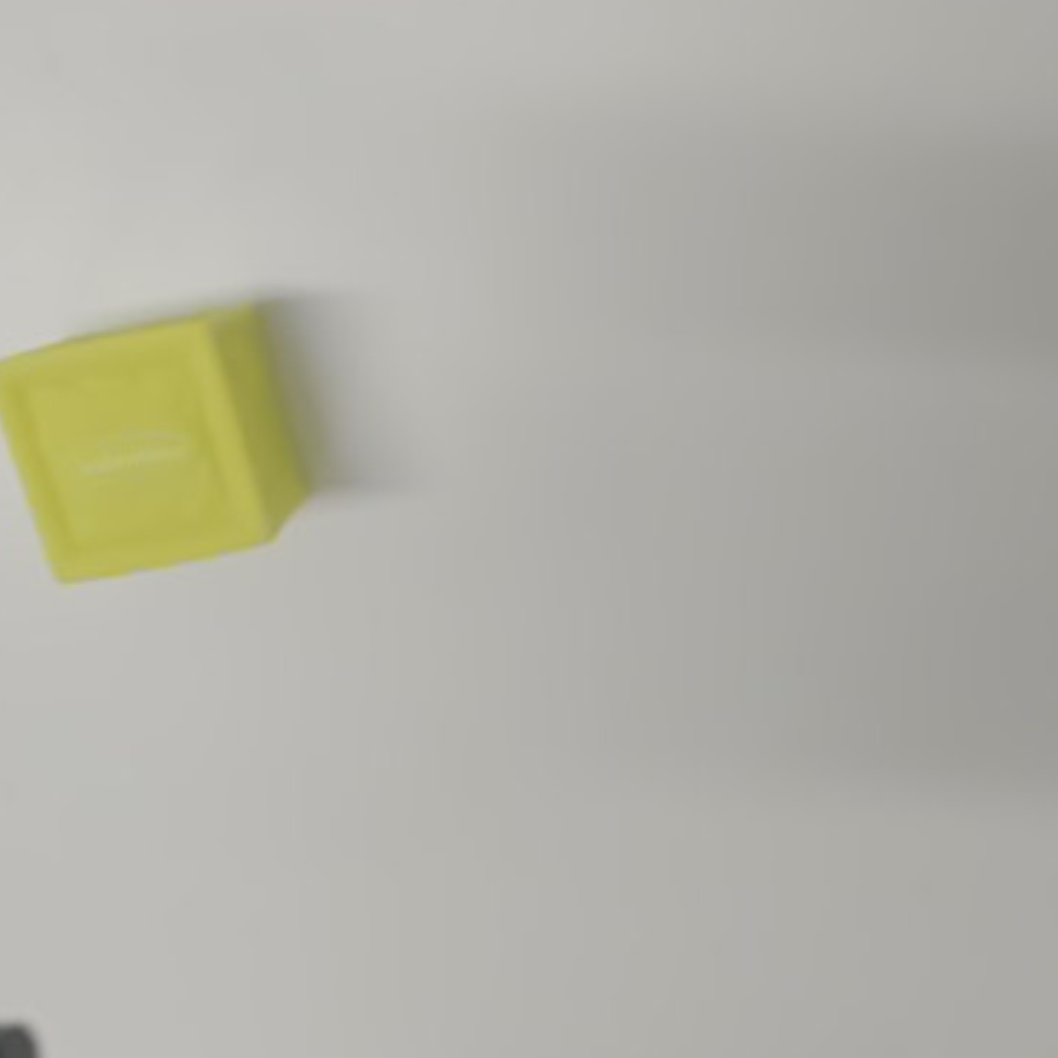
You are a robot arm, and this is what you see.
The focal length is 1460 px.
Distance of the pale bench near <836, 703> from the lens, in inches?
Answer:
approx. 17.1 in
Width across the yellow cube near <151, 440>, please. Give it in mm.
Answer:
approx. 76 mm
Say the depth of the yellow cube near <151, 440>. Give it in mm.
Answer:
approx. 354 mm
